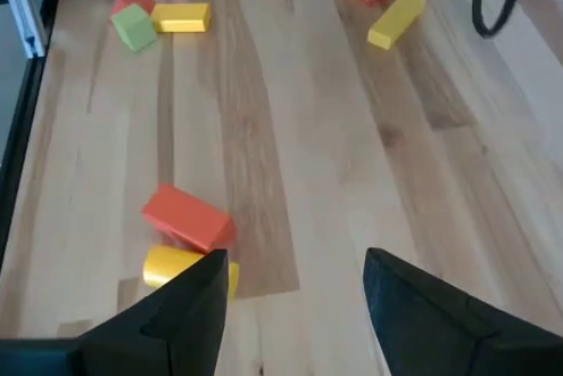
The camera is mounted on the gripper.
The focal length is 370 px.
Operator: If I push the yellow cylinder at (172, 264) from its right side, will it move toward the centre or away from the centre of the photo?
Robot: away from the centre
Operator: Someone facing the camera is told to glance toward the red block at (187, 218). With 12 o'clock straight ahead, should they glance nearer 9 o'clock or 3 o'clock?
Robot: 3 o'clock
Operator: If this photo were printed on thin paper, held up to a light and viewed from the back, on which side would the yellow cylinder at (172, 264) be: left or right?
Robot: right
